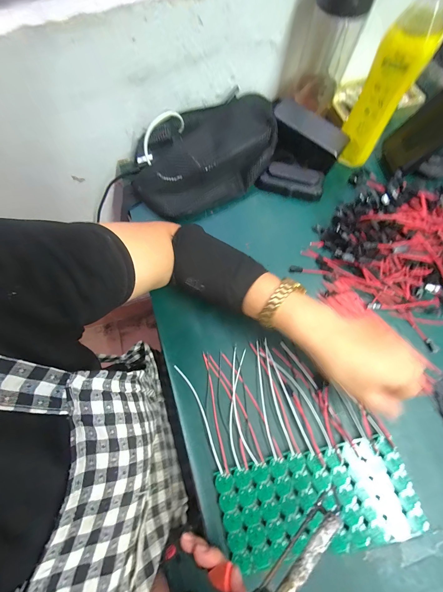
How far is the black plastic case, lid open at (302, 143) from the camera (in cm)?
40.3
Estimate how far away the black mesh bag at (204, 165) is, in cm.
40.0
